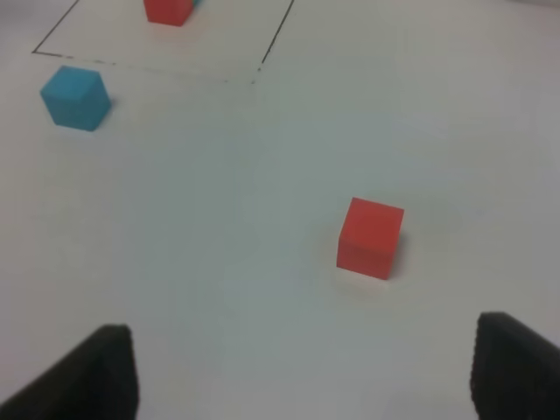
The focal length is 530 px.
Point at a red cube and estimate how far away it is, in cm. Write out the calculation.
Position in the image: (371, 237)
Opposite edges: (360, 273), (377, 203)
Size in the image = √((377 - 360)² + (273 - 203)²) = 72 px
Physical size ≈ 5.2 cm
Depth = focal length · physical size / size in the image = 530 · 5.2 / 72 = 38.3 cm
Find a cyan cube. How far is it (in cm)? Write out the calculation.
Position in the image: (77, 97)
Opposite edges: (71, 127), (81, 68)
Size in the image = √((81 - 71)² + (127 - 68)²) = 60 px
Physical size ≈ 5.3 cm
Depth = focal length · physical size / size in the image = 530 · 5.3 / 60 = 46.8 cm
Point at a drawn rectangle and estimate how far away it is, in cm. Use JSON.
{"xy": [271, 38], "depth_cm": 58.3}
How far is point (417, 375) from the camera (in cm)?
34.5
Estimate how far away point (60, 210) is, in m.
0.43
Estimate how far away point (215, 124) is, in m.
0.50
